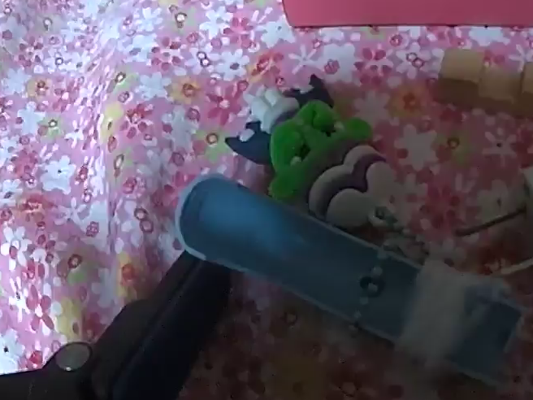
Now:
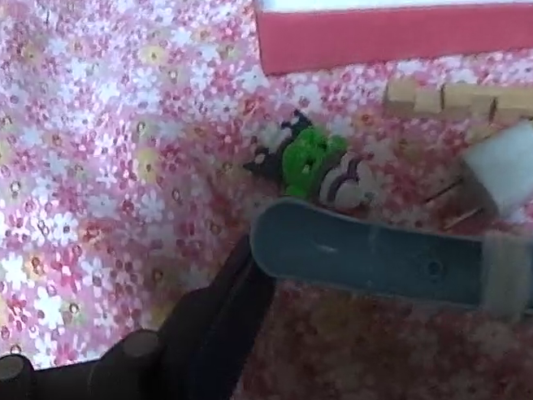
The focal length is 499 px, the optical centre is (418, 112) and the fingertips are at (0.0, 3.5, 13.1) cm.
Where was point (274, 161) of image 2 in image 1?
[263, 141]
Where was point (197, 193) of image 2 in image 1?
[143, 168]
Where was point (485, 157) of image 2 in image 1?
out of view
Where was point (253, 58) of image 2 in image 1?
[281, 3]
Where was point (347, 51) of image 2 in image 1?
[398, 3]
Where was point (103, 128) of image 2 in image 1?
[92, 74]
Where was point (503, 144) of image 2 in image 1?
out of view
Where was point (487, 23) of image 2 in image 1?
out of view
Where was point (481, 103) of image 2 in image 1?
out of view
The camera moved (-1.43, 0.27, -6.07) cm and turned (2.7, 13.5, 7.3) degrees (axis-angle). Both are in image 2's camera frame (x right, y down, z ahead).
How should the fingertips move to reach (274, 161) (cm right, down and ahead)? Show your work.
Match in image 1: (263, 141)
Lens distortion: small
With the camera's turn undone = (263, 141) rotated by (-2.7, -13.5, -7.3) degrees = (128, 199)
Shift in x = 128 − 274 = -146 px
Pixels from centre = 128 − 418 = -290 px
Depth = (focal length × move right − pixels from centre × move ahead) ÷ shift = (499 × (-1.43) − (-290) × (-6.07)) ÷ (-146) = (-713.57 − 1760.3) ÷ (-146) = -2473.87 ÷ (-146) = 16.9 cm
Right of the camera = (x − centre x) × depth ÷ focal length = (274 − 418) × 16.9 ÷ 499 = -4.9 cm
Down from the camera = (y − centre y) × depth ÷ focal length = (161 − 112) × 16.9 ÷ 499 = 1.7 cm
From the fingertips = (right, down, depth) − fingertips = (-4.9, 1.7, 16.9) − (0.0, 3.5, 13.1) = (-4.9, -1.8, 3.8) cm
If I closed now, would that point be between the fingertips? no
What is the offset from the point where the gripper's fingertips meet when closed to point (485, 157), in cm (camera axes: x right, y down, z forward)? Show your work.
Match in image 1: out of view, so can't triangulate
Depth ≈ 16.4 cm
Right of the camera = (x − centre x) × depth ÷ focal length = (485 − 418) × 16.4 ÷ 499 = 2.2 cm
Down from the camera = (y − centre y) × depth ÷ focal length = (157 − 112) × 16.4 ÷ 499 = 1.5 cm
From the fingertips = (right, down, depth) − fingertips = (2.2, 1.5, 16.4) − (0.0, 3.5, 13.1) = (2.2, -2.0, 3.3) cm
If I closed now, would that point be between the fingertips? no
